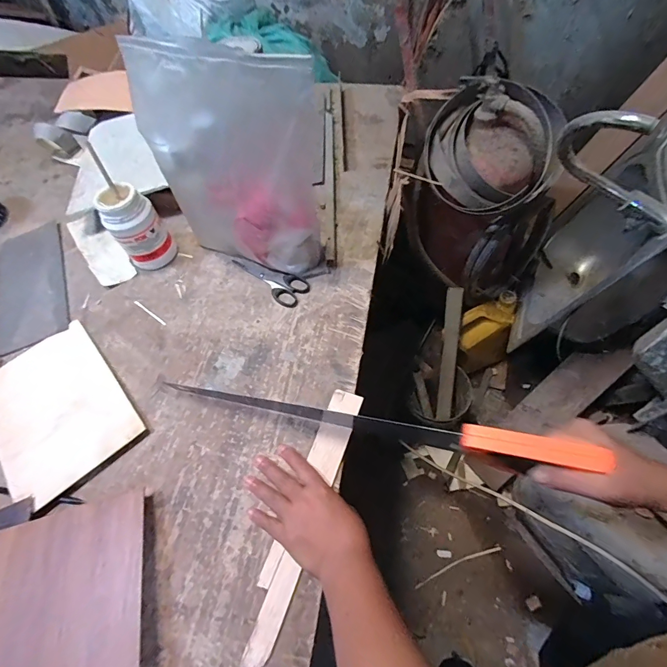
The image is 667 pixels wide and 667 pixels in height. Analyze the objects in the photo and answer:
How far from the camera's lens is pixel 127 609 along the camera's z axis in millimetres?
384

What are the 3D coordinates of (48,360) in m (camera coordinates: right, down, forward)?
(-0.443, 0.042, 0.582)

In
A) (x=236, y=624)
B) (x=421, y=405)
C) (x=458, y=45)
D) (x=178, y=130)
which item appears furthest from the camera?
(x=458, y=45)

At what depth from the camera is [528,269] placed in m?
1.180

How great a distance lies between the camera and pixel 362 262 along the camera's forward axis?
633 millimetres

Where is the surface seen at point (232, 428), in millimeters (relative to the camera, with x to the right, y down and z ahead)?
(-137, 129, 508)

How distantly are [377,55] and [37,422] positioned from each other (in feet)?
5.451

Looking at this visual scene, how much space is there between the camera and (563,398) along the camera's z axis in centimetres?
101.3

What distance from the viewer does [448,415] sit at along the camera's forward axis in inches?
41.98

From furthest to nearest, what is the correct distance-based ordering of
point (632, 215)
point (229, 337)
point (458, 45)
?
point (458, 45), point (632, 215), point (229, 337)

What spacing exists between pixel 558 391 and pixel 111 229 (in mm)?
1106

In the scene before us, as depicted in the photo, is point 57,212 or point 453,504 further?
point 453,504

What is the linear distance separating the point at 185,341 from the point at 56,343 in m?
0.213

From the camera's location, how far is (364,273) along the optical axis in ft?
2.035

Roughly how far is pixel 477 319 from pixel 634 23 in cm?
99.8

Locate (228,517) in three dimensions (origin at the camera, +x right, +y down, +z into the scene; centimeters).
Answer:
(-12.6, 22.2, 45.1)

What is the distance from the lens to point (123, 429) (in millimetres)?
505

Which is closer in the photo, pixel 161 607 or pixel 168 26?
pixel 161 607

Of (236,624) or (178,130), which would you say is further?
(178,130)

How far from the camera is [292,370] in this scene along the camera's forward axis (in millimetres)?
544

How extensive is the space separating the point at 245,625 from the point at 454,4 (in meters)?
1.670

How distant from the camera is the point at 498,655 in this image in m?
0.894

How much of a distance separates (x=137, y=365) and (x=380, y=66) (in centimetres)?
154.6
